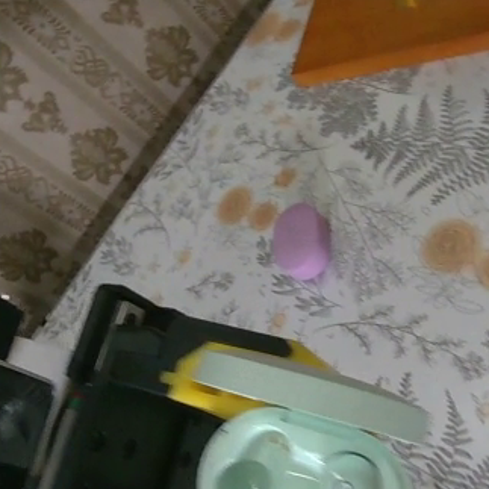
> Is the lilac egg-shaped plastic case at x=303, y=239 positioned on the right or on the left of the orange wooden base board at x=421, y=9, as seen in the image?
left
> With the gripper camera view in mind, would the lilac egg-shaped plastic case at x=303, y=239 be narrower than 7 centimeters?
yes
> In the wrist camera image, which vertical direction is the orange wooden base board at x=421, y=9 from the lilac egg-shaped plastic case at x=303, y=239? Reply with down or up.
up
